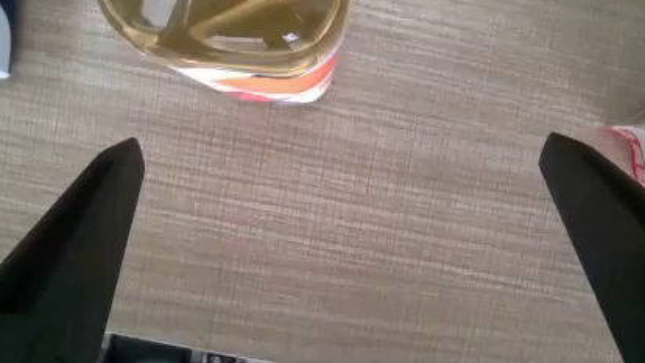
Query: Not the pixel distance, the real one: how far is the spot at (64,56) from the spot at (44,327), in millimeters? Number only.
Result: 201
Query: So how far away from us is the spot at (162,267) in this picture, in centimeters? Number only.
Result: 24.3
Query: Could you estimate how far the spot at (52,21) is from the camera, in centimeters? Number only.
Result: 23.7
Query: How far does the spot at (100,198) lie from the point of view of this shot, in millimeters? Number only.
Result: 98
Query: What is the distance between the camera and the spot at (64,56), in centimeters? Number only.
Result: 23.8
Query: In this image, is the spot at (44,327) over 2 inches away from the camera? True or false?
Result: True
